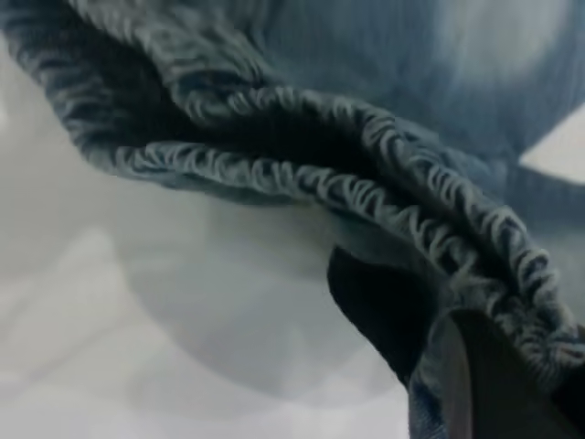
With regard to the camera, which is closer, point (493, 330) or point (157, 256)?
point (493, 330)

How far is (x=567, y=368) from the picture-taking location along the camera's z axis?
10.2 cm

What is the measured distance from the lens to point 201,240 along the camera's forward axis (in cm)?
30.0

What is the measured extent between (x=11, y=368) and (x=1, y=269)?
47mm

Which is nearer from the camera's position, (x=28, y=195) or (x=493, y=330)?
(x=493, y=330)

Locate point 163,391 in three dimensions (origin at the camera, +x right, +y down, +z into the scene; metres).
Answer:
(-0.075, 0.092, 0.313)

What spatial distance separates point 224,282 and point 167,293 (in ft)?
0.11

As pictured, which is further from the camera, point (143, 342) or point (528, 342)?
point (143, 342)

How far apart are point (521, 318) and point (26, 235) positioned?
0.674ft

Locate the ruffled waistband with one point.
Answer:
(366, 182)

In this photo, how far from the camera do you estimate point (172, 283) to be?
0.30m

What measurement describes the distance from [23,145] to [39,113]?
15 millimetres

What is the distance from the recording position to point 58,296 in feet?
0.85

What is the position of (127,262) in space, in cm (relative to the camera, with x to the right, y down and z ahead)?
(-8.5, 1.8, 27.9)

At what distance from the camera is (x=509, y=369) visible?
0.333 ft

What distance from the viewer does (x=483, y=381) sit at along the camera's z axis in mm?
96

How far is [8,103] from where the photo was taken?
0.22 meters

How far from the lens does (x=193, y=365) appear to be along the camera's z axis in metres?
0.32
